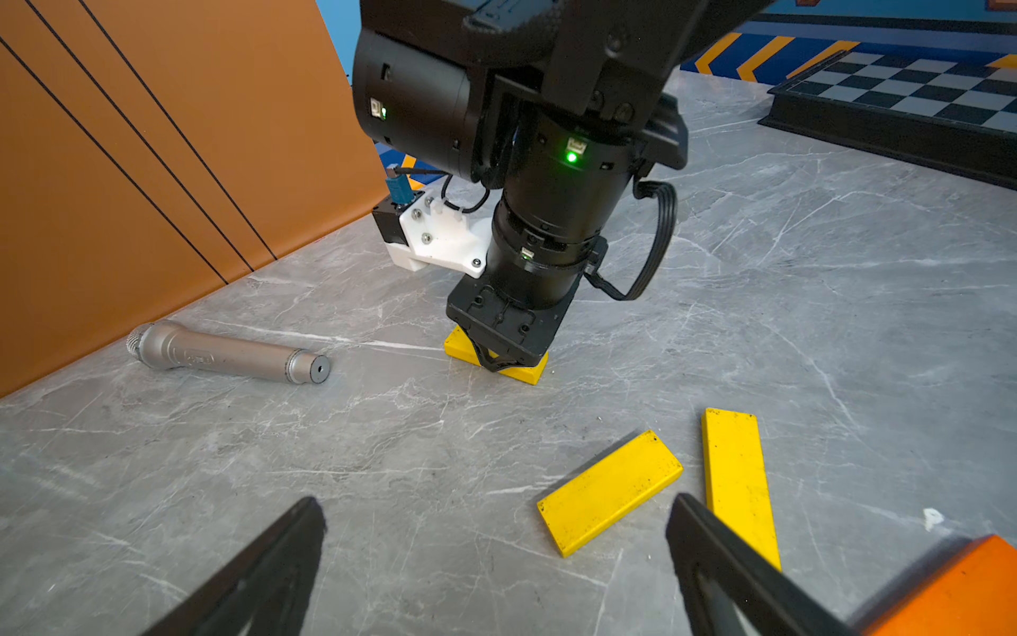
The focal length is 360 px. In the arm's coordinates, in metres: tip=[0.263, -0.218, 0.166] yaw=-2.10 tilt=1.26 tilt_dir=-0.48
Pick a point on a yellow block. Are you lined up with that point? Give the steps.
Yellow block: at (641, 469)
Where the gripper would land, going straight down: (541, 607)
Gap right in the image ~ 0.071 m
Gap up in the image ~ 0.062 m
Image right, in the arm's axes = (cos(yaw), sin(yaw)) = (cos(-2.10), sin(-2.10)) = (-0.505, -0.863)
Image up, in the arm's axes = (-sin(yaw), cos(yaw)) = (0.863, -0.505)
Move = gap right * image right + gap up * image up = 0.071 * (-0.505, -0.863) + 0.062 * (0.863, -0.505) = (0.018, -0.093) m
Goal = tip + move = (0.263, -0.218) + (0.018, -0.093) = (0.281, -0.311) m
Distance to move = sqrt(0.018**2 + (-0.093)**2) = 0.095 m
Lined up (within 0.02 m)? 0.095 >= 0.02, so no
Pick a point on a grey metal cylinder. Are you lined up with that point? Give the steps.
Grey metal cylinder: at (164, 343)
Where the gripper would land, going straight down: (541, 607)
Gap right in the image ~ -0.364 m
Gap up in the image ~ 0.205 m
Image right, in the arm's axes = (cos(yaw), sin(yaw)) = (cos(-2.10), sin(-2.10)) = (-0.505, -0.863)
Image up, in the arm's axes = (-sin(yaw), cos(yaw)) = (0.863, -0.505)
Move = gap right * image right + gap up * image up = -0.364 * (-0.505, -0.863) + 0.205 * (0.863, -0.505) = (0.361, 0.211) m
Goal = tip + move = (0.263, -0.218) + (0.361, 0.211) = (0.624, -0.007) m
Distance to move = sqrt(0.361**2 + 0.211**2) = 0.418 m
Lined up (within 0.02 m)? 0.418 >= 0.02, so no
